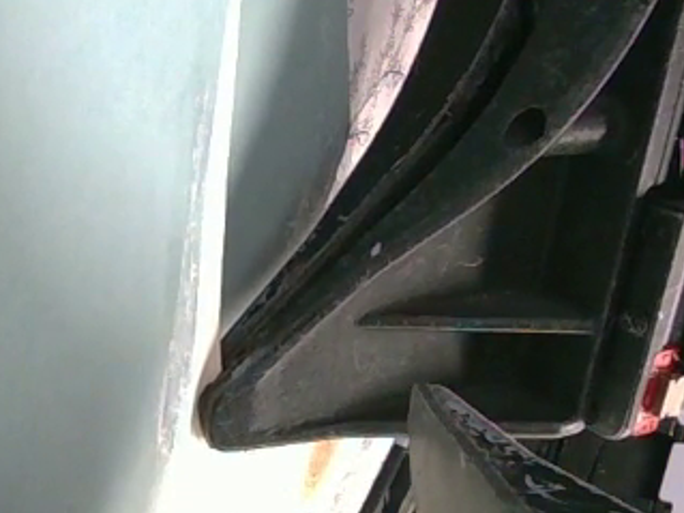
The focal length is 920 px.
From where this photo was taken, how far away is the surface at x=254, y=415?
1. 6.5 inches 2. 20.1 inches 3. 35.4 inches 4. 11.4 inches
1

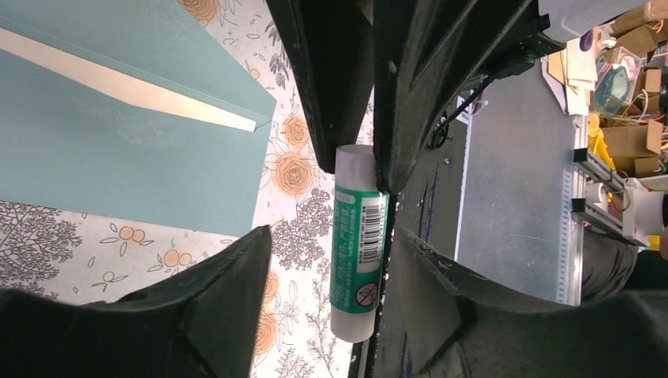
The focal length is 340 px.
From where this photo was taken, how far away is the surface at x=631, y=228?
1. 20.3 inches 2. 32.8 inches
2

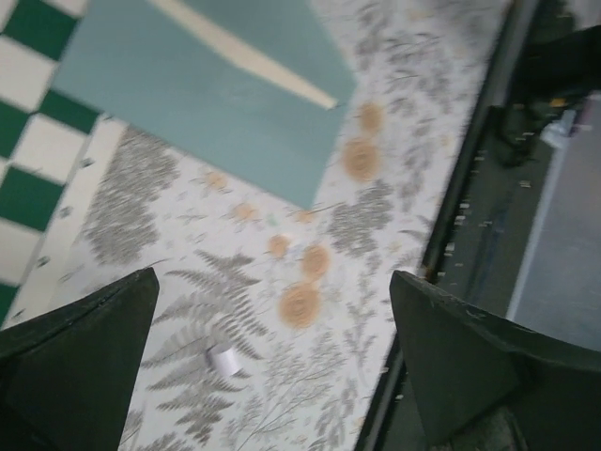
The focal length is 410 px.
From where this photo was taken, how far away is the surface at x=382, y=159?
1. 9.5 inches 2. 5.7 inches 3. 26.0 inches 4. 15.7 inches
4

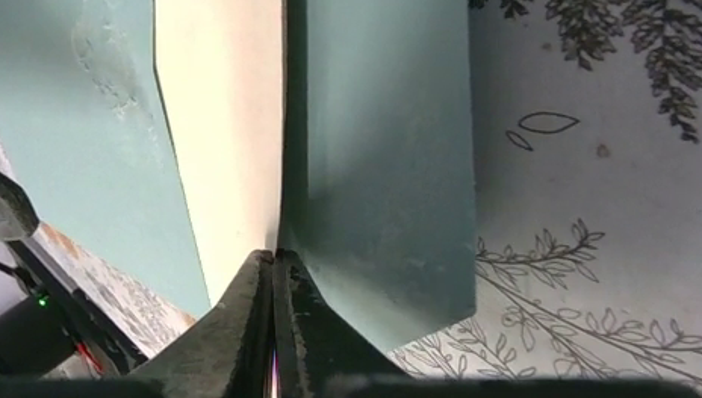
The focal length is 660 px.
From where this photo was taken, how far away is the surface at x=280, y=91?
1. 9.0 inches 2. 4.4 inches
2

